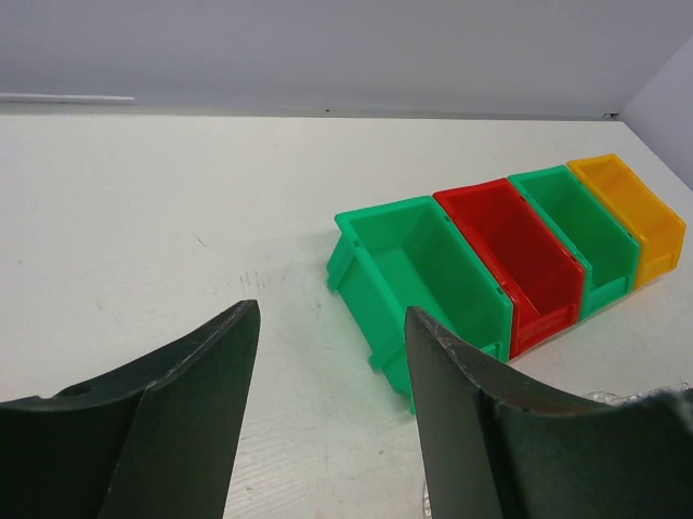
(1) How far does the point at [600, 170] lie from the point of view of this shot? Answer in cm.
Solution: Close to 60.6 cm.
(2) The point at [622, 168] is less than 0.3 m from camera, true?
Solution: No
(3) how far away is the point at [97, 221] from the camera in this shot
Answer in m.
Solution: Depth: 0.401 m.
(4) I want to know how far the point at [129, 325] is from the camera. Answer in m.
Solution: It's 0.355 m away.
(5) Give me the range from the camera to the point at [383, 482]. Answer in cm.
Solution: The camera is 34.5 cm from the point at [383, 482].
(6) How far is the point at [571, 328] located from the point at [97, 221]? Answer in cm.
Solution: About 52.9 cm.
